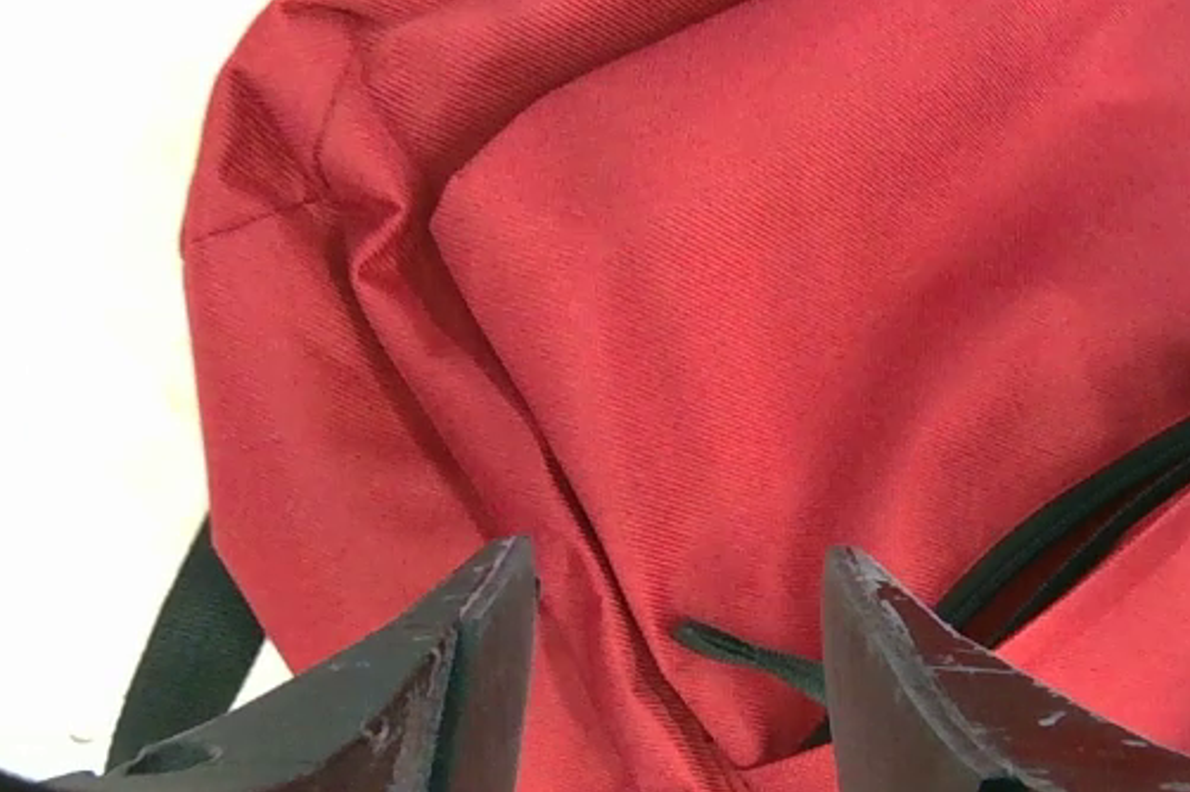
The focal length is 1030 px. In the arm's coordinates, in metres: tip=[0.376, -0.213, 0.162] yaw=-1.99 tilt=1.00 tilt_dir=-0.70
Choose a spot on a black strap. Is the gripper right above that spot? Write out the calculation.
Black strap: at (205, 643)
Going straight down, the gripper lands at: (463, 544)
Error right in the image ~ -0.064 m
Error up in the image ~ -0.022 m
Image right, in the arm's axes = (cos(yaw), sin(yaw)) = (cos(-1.99), sin(-1.99)) = (-0.407, -0.913)
Image up, in the arm's axes = (-sin(yaw), cos(yaw)) = (0.913, -0.407)
Move = error right * image right + error up * image up = -0.064 * (-0.407, -0.913) + (-0.022) * (0.913, -0.407) = (0.006, 0.067) m
New position = tip + move = (0.376, -0.213) + (0.006, 0.067) = (0.382, -0.146) m
Length of the move = sqrt(0.006**2 + 0.067**2) = 0.067 m
Lined up (within 0.02 m)? 0.067 >= 0.02, so no
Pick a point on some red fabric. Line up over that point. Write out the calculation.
Red fabric: at (769, 198)
Going straight down, the gripper lands at: (463, 544)
Error right in the image ~ 0.046 m
Error up in the image ~ 0.077 m
Image right, in the arm's axes = (cos(yaw), sin(yaw)) = (cos(-1.99), sin(-1.99)) = (-0.407, -0.913)
Image up, in the arm's axes = (-sin(yaw), cos(yaw)) = (0.913, -0.407)
Move = error right * image right + error up * image up = 0.046 * (-0.407, -0.913) + 0.077 * (0.913, -0.407) = (0.052, -0.073) m
New position = tip + move = (0.376, -0.213) + (0.052, -0.073) = (0.428, -0.286) m
Length of the move = sqrt(0.052**2 + (-0.073)**2) = 0.090 m
Already lined up (within 0.02 m)? 0.090 >= 0.02, so no
